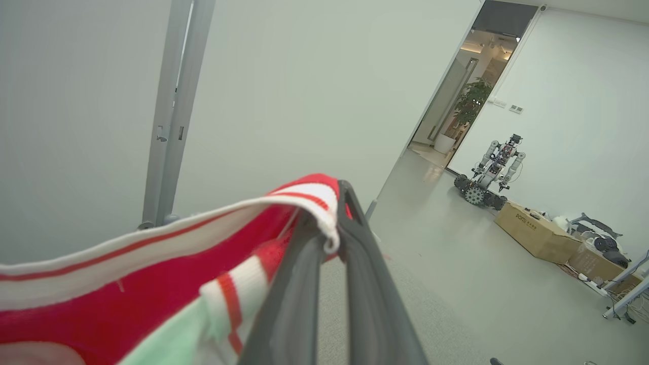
Q1. How far is pixel [429, 198] away from pixel [560, 110] (m)? Just the number.
A1. 2.08

Q2. Calculate the distance from pixel [499, 331] to pixel [495, 211]. Measure in m. Just the number.
A2. 2.15

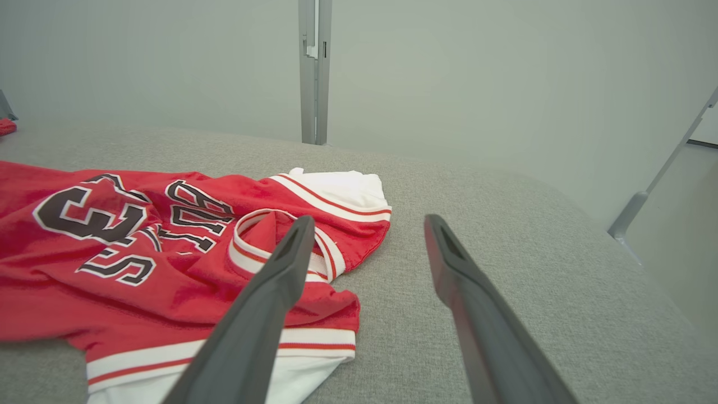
Q3. How far is pixel [255, 123] away from pixel [61, 218] (m)? Just the number.
A3. 0.55

Q4. Calculate the distance from pixel [328, 268] to pixel [626, 382]. Measure in m. Just the number.
A4. 0.24

